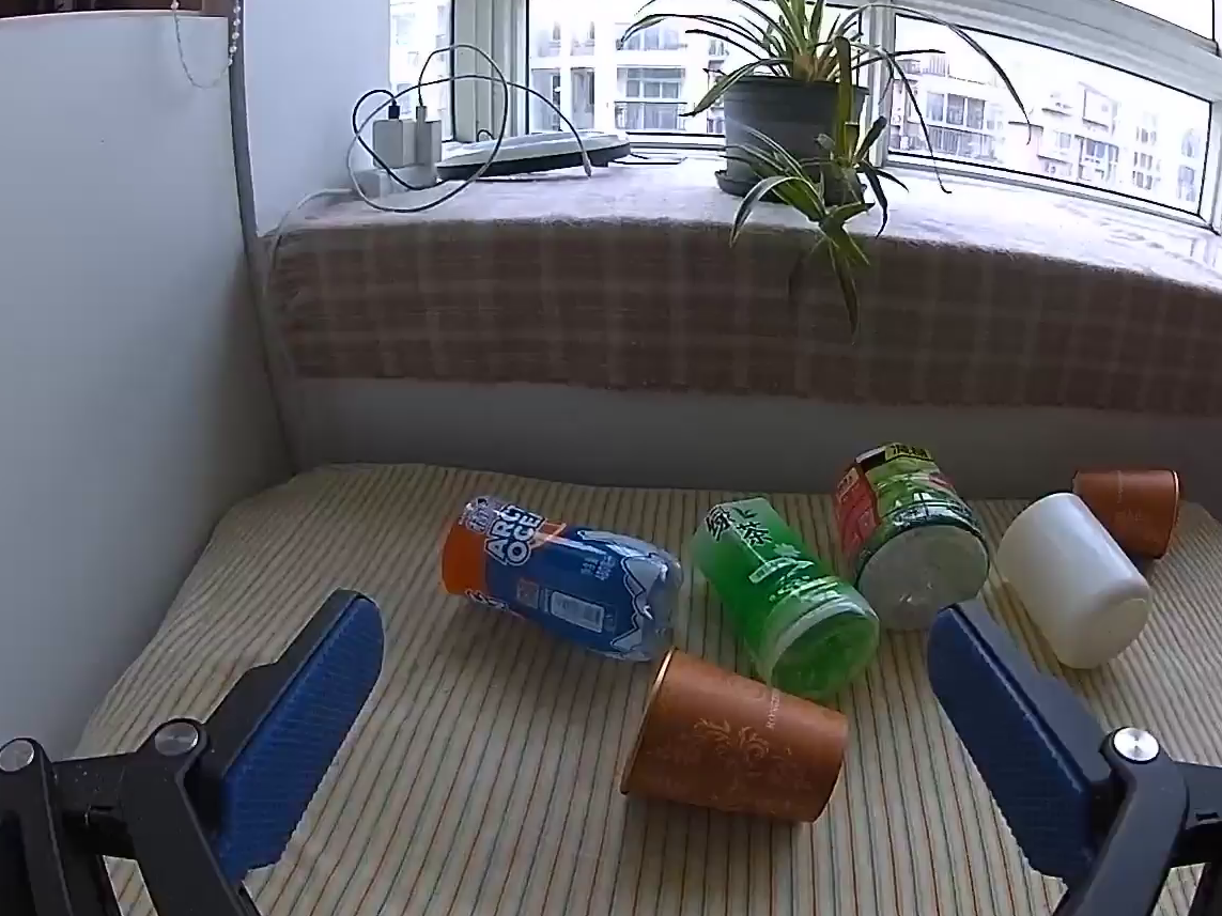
With the white cup at pixel 1071,576 as the fixed target, is the copper cup at pixel 721,740 moved down or up in the image?
A: up
B: down
-> A
Which lateral direction should the white cup at pixel 1071,576 be displaced in so that it is horizontally centred in the frame, the camera remaining stationary?
A: left
B: right
-> A
For the green bottle, the stationary target, which direction must the white cup at pixel 1071,576 be moved horizontally in the image?
A: left
B: right
-> A
If the gripper fingers can only open to 4 centimeters, is the green bottle too wide to fit between them?
A: No
B: Yes
-> B
Versus the white cup at pixel 1071,576, is the copper cup at pixel 721,740 further right or further left in the image?
A: right
B: left
-> B
